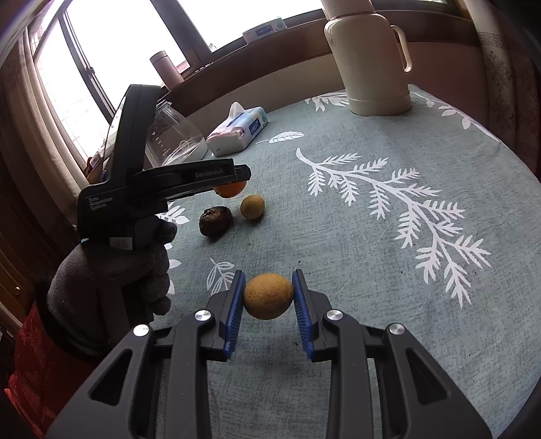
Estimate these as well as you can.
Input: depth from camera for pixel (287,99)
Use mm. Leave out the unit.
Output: 540
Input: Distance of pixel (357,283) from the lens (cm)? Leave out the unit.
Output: 13.0
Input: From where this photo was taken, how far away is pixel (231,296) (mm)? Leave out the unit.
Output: 90
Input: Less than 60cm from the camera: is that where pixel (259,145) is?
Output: yes
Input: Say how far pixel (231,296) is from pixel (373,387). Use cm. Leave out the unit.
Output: 9.6
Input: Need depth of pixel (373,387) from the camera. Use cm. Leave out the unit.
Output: 7.8
